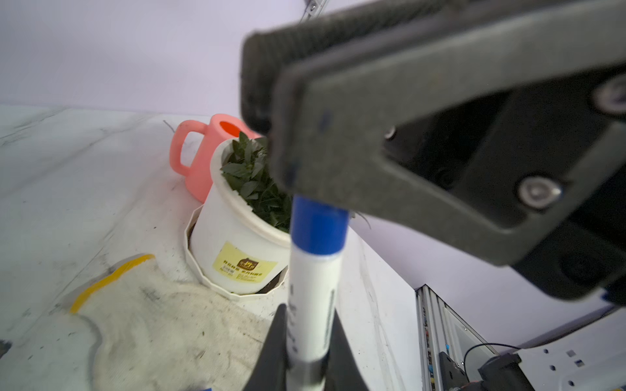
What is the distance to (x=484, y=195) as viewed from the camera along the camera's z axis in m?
0.060

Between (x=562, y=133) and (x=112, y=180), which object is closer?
(x=562, y=133)

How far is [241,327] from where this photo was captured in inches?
10.47

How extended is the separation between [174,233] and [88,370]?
149 mm

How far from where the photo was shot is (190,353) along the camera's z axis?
0.220 m

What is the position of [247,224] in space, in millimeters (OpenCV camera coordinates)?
(-55, 28, 203)

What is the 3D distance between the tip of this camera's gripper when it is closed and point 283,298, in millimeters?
267

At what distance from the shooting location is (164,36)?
37.0 centimetres

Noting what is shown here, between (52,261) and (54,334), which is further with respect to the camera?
(52,261)

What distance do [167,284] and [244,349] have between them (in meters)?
0.111

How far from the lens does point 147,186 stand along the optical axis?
0.323 m

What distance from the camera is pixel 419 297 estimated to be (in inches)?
24.86

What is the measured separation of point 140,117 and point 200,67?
15.1 centimetres

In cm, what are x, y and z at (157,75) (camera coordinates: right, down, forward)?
(-27.6, -20.2, 40.6)

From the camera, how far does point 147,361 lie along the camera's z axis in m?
0.197

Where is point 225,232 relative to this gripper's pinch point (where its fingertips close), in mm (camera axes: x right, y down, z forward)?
(-86, -11, 140)

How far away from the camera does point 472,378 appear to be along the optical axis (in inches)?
18.04

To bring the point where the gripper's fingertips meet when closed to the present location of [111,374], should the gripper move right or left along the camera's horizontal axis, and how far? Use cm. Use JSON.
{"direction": "left", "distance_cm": 16.0}

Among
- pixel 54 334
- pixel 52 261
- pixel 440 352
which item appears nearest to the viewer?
pixel 54 334

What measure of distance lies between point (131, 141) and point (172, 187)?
103 mm

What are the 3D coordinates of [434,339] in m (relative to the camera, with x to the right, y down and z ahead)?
(0.291, 0.315, 0.505)

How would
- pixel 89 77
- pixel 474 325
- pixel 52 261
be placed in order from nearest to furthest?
pixel 52 261, pixel 89 77, pixel 474 325

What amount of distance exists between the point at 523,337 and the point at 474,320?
0.129 m

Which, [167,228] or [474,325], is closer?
[167,228]

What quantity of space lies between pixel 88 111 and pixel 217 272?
0.328 metres

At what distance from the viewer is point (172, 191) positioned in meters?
0.344

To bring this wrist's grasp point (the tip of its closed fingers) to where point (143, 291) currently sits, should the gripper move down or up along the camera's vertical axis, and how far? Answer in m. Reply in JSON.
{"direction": "down", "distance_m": 0.045}
